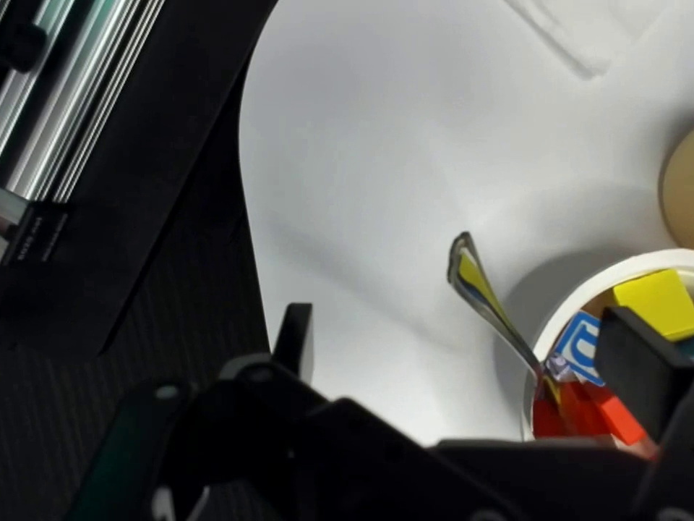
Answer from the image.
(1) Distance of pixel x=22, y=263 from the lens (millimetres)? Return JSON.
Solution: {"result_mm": 306}
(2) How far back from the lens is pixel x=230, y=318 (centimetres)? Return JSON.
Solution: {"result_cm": 105.8}
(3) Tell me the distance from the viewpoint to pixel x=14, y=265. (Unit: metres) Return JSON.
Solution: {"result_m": 0.315}
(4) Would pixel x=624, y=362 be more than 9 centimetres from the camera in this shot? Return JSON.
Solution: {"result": true}
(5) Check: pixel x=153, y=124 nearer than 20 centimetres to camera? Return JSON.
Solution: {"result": false}
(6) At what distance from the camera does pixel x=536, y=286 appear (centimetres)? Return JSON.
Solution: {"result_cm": 31.9}
